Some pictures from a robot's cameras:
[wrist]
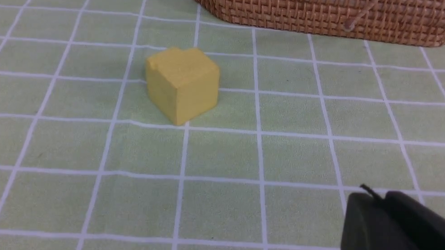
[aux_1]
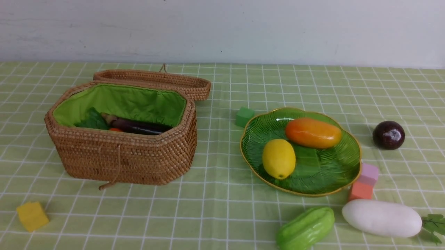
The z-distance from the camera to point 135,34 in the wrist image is 13 inches.
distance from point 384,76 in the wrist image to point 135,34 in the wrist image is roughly 8 inches
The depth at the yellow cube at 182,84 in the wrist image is 9 inches.
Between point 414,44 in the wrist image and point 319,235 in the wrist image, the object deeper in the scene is point 414,44 in the wrist image.
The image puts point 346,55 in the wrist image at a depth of 13 inches.
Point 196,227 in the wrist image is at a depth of 9 inches.
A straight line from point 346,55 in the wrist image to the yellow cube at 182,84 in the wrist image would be 6 inches long.
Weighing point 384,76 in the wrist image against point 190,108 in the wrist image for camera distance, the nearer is point 190,108 in the wrist image.
